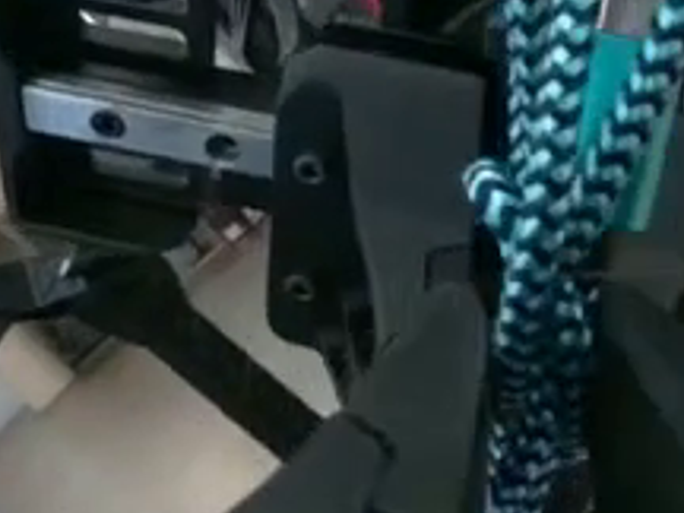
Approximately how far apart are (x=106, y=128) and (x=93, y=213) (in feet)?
0.075

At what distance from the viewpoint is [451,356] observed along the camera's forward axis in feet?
0.280

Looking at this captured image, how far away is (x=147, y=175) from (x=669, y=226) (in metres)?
0.101

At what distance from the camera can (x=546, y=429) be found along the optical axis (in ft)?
0.338

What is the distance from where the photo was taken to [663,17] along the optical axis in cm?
9.0

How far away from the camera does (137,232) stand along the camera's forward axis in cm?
19.8

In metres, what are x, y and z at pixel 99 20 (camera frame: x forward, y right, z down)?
(0.183, -0.043, -0.042)

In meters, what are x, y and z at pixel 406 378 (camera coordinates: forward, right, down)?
(0.081, 0.005, 0.009)

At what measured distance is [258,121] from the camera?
177 mm

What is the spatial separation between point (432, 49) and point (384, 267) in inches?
1.48

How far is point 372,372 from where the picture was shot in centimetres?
8.3

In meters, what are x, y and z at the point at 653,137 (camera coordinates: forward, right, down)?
(0.096, 0.030, -0.011)

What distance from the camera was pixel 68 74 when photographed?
0.595 ft

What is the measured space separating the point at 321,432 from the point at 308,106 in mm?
88

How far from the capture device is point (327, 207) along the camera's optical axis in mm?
161

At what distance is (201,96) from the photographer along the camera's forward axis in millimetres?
180

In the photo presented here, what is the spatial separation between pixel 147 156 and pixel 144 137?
0.014 metres

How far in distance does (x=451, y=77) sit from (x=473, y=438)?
0.086 m
